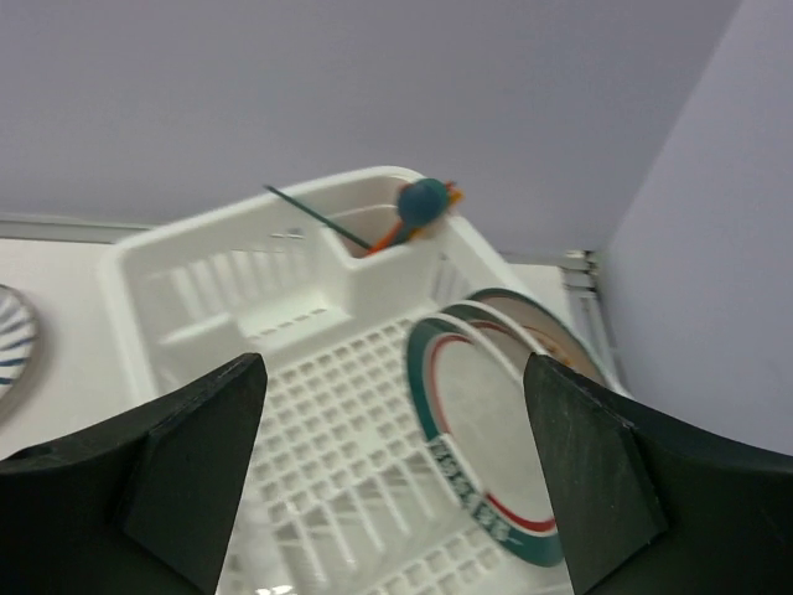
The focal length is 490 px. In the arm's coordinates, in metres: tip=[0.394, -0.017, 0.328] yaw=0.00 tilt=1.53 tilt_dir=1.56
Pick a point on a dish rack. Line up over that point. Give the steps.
Dish rack: at (348, 513)
Where the gripper would land: (371, 563)
Offset right in the image: about -0.021 m
Offset up in the image: about 0.038 m
Image right, in the arm's axes = (cos(yaw), sin(yaw)) = (cos(0.00), sin(0.00)) = (1.000, 0.000)
Image up, in the arm's axes = (-sin(yaw), cos(yaw)) = (0.000, 1.000)
Move = offset right * image right + offset up * image up = -0.021 * (1.000, 0.000) + 0.038 * (0.000, 1.000) = (-0.021, 0.038) m
Goal = tip + move = (0.394, -0.017) + (-0.021, 0.038) = (0.373, 0.021) m
Length of the move = sqrt((-0.021)^2 + 0.038^2) = 0.043 m
Lined up to begin with (within 0.02 m)? 0.043 >= 0.02, so no
